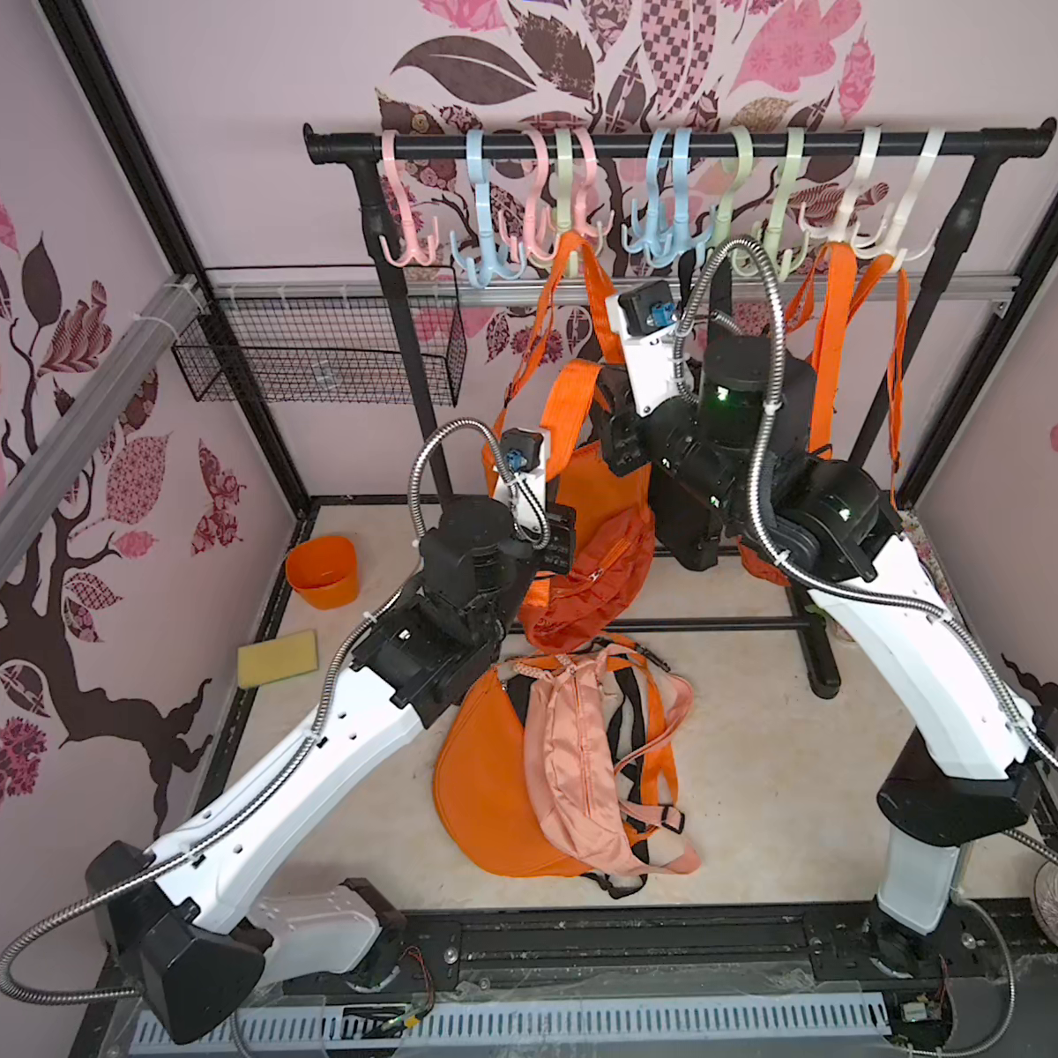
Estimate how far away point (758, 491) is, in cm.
41.2
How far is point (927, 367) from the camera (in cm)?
109.9
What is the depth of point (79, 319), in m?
0.72
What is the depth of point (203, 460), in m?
0.96
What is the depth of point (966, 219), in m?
0.61
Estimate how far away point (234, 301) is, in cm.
92.7
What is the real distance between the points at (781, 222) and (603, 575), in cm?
46.3
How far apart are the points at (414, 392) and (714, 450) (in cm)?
45.5
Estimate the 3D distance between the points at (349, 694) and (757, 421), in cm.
34.0
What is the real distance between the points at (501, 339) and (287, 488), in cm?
49.9
